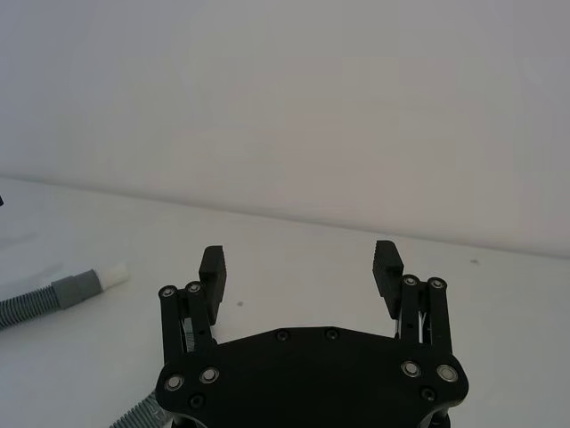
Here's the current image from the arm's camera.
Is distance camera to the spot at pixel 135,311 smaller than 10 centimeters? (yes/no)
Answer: no
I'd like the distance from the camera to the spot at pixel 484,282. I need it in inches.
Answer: 15.0 inches
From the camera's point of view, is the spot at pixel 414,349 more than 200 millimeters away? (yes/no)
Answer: no
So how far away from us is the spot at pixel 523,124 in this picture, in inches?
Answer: 14.0 inches
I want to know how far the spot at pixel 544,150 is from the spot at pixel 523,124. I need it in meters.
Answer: 0.038 meters
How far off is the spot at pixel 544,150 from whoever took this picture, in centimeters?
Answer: 36.3 centimeters
